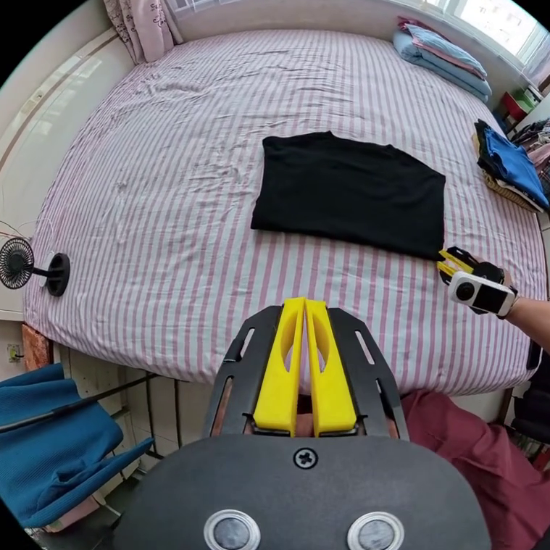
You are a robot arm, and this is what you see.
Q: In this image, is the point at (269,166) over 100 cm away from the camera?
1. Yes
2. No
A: 2.
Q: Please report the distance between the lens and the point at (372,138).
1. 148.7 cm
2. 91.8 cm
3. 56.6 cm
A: 3.
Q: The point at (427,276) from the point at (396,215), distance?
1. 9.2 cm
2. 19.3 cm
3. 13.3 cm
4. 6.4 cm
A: 2.
